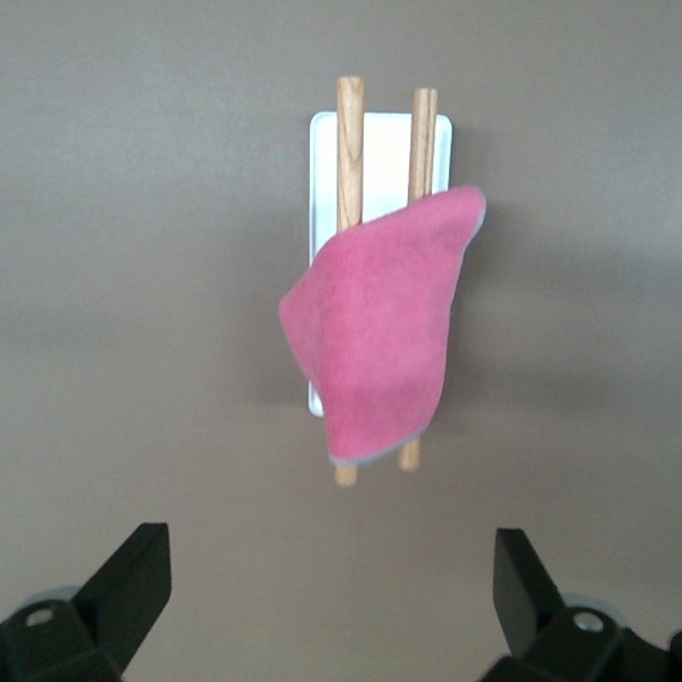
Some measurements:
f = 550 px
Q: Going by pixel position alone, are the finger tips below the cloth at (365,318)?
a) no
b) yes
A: b
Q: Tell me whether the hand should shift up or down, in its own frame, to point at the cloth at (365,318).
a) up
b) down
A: a
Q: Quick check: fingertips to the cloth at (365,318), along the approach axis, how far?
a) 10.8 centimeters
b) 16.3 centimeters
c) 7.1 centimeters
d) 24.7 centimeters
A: b
